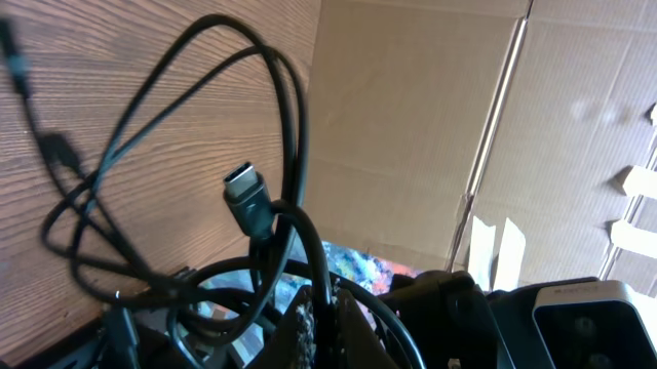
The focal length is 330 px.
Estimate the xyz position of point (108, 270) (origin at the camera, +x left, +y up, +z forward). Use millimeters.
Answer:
(260, -100, 389)

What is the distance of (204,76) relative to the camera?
0.461m

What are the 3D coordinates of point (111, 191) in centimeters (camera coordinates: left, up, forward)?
(24.2, -0.7, 36.7)

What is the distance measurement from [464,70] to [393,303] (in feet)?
2.188

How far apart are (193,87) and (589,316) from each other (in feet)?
1.511

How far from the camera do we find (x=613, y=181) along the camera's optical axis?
2.243 feet

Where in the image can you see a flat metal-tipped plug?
(246,201)

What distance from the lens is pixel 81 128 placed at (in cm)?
31.9

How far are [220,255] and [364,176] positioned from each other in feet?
1.293

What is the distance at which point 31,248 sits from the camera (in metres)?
0.302

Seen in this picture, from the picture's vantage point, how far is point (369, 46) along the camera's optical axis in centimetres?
77.2

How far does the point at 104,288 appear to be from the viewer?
389mm

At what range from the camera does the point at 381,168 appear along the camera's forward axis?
82.1 centimetres

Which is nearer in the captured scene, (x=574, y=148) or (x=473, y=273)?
(x=574, y=148)

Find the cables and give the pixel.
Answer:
[296,144]

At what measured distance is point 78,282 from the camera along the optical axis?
0.355 metres

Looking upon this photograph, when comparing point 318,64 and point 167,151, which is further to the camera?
point 318,64

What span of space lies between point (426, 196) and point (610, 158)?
37.4 cm

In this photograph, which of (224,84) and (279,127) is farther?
(279,127)
